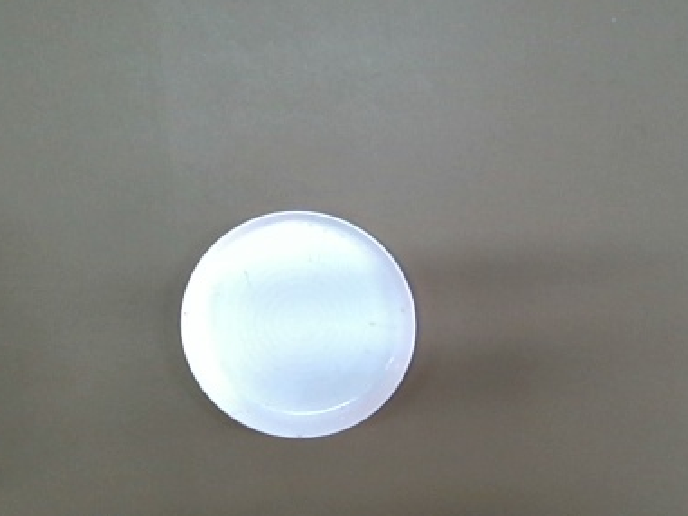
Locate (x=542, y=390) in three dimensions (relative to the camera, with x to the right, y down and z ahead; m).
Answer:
(0.167, 0.112, 0.576)

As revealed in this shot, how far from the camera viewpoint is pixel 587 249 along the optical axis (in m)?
0.558

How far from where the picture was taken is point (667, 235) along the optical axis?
1.821 feet

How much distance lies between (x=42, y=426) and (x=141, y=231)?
18.8 centimetres

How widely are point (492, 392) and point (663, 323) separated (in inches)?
6.06

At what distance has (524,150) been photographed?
1.798ft

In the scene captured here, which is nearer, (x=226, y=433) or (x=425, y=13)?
(x=425, y=13)

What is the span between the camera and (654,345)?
569 mm

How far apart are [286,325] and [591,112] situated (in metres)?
0.295

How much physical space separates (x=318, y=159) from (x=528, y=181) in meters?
0.167

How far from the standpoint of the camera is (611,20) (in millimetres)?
532

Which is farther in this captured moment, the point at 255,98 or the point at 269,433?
the point at 269,433

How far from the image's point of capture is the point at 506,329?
56.9cm

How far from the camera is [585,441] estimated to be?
22.88 inches

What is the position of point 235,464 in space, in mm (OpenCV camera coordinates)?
(-91, 176, 591)

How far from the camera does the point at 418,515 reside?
594 millimetres

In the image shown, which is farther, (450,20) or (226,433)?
(226,433)

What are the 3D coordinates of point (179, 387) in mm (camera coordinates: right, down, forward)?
(-135, 107, 582)

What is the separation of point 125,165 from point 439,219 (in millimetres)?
249

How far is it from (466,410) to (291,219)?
8.50 inches

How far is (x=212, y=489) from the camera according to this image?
0.595 metres
